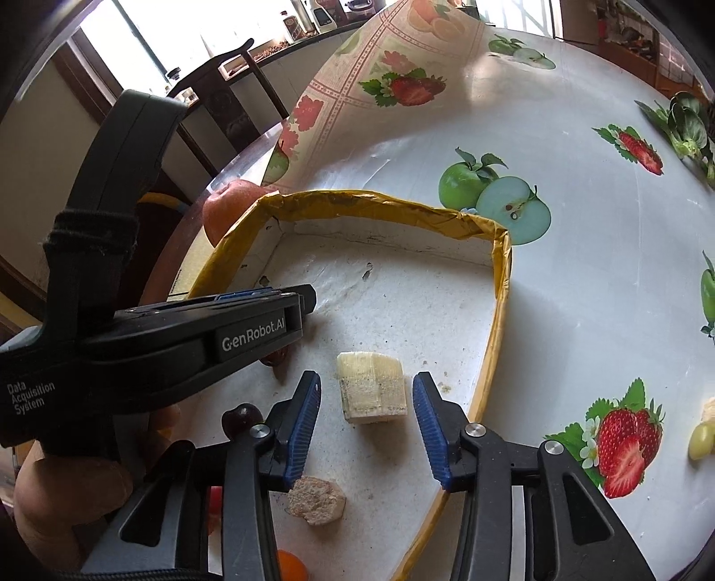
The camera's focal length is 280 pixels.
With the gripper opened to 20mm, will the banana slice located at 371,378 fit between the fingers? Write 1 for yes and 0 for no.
0
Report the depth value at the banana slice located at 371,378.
about 125mm
